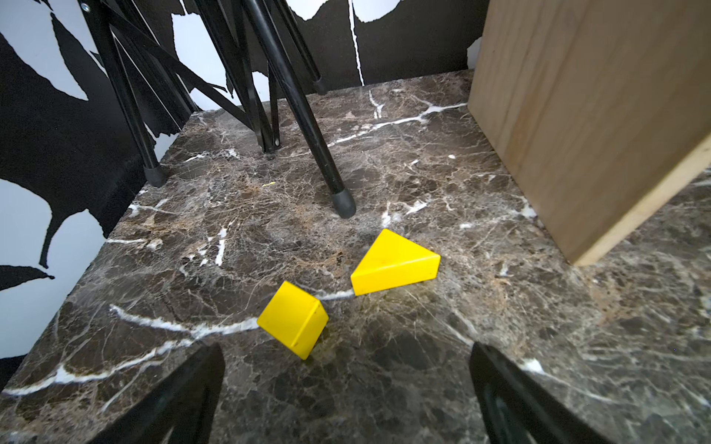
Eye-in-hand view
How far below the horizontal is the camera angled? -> about 51°
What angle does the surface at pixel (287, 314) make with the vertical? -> about 82°
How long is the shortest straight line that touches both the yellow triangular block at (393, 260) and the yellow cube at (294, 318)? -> about 0.9 inches
